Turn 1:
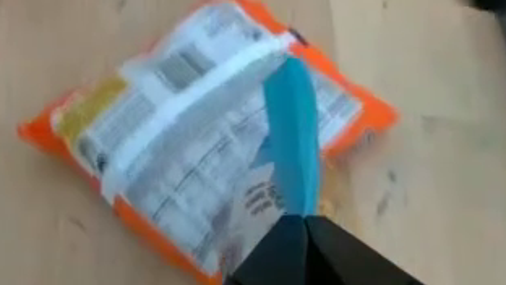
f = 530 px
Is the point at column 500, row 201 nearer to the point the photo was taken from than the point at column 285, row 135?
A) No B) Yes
A)
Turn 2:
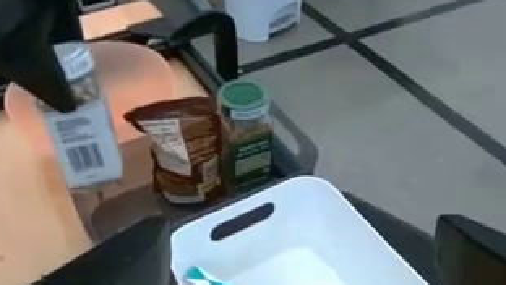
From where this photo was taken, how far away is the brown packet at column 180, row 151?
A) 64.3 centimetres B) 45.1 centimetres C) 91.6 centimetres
B)
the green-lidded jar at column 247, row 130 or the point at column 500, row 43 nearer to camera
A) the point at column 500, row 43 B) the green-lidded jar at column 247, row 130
B)
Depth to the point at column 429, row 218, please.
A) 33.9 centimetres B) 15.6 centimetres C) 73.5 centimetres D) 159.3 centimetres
D)
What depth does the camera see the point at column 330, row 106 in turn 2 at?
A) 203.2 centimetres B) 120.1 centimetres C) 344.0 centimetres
A)
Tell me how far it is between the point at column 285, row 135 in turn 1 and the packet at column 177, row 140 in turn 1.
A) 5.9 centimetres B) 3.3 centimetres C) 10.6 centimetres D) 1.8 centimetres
C)
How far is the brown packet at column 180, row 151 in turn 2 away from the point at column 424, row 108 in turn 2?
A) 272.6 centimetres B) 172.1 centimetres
B)
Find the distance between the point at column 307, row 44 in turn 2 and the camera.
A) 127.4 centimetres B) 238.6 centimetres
B)
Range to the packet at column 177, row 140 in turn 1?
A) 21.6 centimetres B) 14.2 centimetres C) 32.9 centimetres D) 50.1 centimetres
A)
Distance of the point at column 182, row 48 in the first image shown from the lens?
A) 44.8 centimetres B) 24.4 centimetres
B)
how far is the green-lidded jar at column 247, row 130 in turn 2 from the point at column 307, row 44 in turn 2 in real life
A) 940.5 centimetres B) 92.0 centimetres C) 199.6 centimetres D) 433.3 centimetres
C)
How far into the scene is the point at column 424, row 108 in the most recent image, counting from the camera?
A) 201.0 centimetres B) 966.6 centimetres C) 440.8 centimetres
A)
